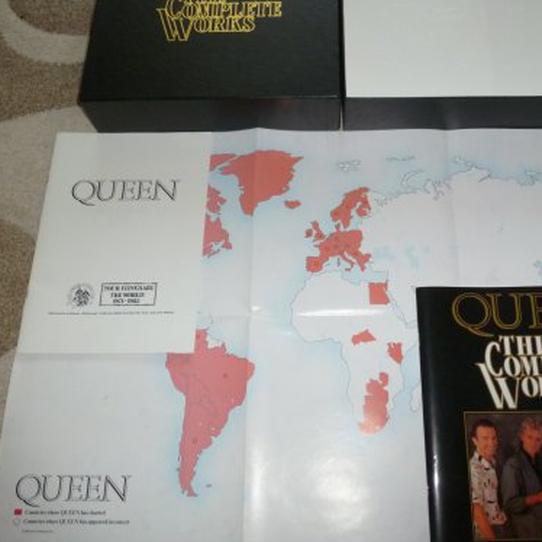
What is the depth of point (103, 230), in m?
0.751
